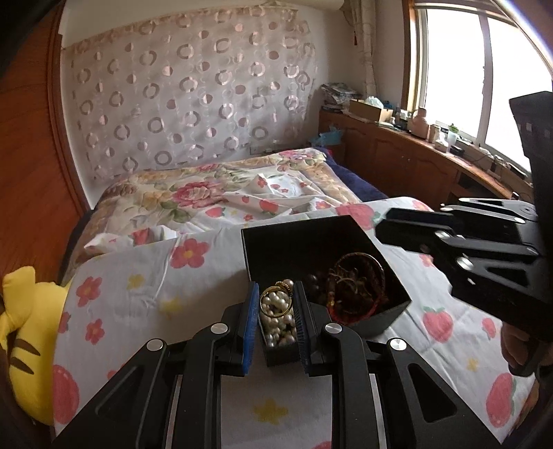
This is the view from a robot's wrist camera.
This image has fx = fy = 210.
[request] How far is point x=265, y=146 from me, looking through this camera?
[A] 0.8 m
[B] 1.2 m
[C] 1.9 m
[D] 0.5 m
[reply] C
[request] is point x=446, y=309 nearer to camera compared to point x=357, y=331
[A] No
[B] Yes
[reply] A
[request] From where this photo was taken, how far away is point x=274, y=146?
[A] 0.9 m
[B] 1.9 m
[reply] B
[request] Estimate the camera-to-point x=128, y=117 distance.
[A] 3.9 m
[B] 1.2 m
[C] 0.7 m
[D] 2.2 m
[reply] B
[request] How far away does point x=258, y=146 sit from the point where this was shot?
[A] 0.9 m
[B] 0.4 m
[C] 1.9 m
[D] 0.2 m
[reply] C
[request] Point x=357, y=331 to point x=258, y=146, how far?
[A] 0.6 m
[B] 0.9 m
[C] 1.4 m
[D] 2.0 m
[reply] D
